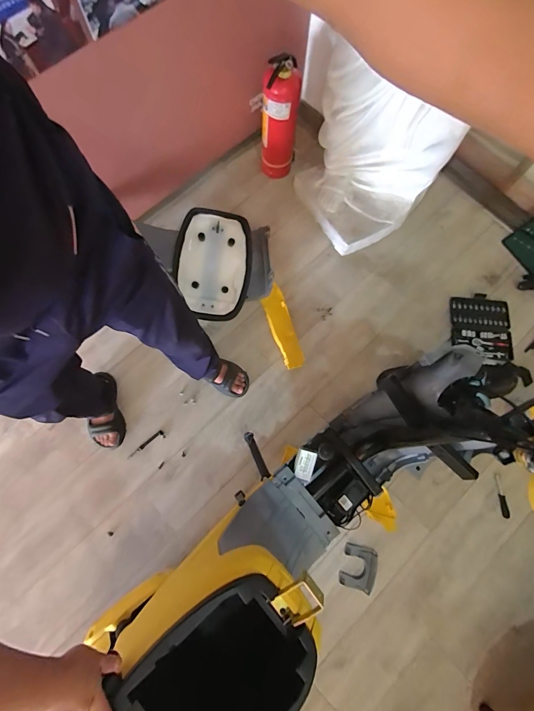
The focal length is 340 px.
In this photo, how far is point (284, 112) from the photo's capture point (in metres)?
1.18

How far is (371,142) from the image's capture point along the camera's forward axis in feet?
3.69

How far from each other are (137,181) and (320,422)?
1347 millimetres

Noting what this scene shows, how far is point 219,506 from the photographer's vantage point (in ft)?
3.90

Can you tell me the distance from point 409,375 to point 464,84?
27.32 inches

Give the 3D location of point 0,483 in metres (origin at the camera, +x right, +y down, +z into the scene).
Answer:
(-0.945, 0.454, 1.216)

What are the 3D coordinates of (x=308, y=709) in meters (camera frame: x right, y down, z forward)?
(0.124, 1.064, 1.028)

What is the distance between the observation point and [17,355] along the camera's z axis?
53.2 cm

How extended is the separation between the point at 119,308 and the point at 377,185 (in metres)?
1.16

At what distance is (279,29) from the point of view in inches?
46.11

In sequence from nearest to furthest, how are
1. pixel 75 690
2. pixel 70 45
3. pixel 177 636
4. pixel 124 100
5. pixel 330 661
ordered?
pixel 75 690
pixel 177 636
pixel 70 45
pixel 330 661
pixel 124 100

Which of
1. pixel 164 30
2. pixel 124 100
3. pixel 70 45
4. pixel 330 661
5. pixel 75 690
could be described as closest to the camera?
pixel 75 690

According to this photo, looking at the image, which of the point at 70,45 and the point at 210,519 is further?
the point at 210,519

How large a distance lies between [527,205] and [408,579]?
1.61 m

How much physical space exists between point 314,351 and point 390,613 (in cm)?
91.9

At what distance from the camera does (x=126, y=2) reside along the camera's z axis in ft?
2.57

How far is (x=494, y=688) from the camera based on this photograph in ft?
3.28

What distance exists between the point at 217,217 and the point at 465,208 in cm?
104.3

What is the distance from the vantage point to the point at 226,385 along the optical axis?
1238mm

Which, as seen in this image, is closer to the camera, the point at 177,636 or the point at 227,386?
the point at 177,636

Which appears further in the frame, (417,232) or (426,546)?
(417,232)

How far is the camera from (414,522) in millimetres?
1137

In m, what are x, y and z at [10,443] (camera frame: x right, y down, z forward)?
(-0.951, 0.329, 1.271)
